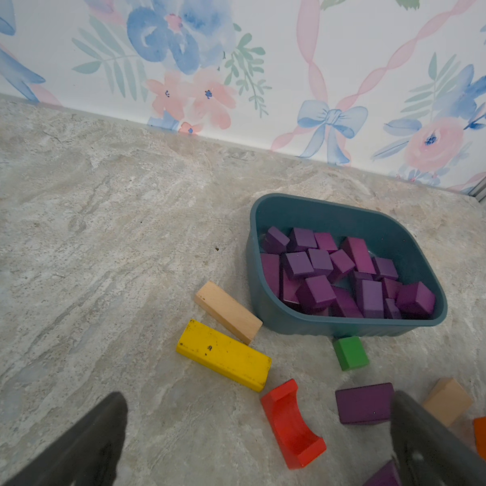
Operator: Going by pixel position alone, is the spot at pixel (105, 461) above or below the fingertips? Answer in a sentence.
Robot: The spot at pixel (105, 461) appears below the fingertips in the photo.
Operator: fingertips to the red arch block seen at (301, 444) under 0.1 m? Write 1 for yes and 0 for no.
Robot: 0
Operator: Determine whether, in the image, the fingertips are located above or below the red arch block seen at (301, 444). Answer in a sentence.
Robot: The fingertips appear above the red arch block seen at (301, 444) in the image.
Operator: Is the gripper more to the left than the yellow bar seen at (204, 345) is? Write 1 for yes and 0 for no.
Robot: 0
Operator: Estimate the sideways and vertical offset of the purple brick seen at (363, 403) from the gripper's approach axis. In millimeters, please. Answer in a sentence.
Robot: The in-plane displacement from the gripper axis to the purple brick seen at (363, 403) amounts to 101 mm right and 160 mm down.
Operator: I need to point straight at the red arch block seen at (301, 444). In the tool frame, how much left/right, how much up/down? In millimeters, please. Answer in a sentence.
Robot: To center the red arch block seen at (301, 444) on the tool axis, the gripper moves 35 mm right and 155 mm down.
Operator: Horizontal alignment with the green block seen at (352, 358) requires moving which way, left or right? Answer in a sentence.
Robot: To reach the green block seen at (352, 358), the hand has to go right.
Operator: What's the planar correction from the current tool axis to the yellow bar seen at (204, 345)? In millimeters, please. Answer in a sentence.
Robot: The sideways and vertical offset from the gripper's axis to the yellow bar seen at (204, 345) is 52 mm left and 107 mm down.
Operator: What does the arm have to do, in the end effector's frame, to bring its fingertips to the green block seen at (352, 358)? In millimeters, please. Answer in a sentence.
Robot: In the end effector's own frame, reaching the green block seen at (352, 358) takes a move of 103 mm right, 151 mm down and 154 mm forward.
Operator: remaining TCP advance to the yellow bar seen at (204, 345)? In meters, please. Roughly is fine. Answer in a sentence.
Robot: The approach-axis offset between the TCP and the yellow bar seen at (204, 345) is 0.13 m.
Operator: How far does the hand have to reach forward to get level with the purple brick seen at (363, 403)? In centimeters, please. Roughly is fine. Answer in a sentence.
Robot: The remaining forward travel before the fingers are even with the purple brick seen at (363, 403) is 11 cm.
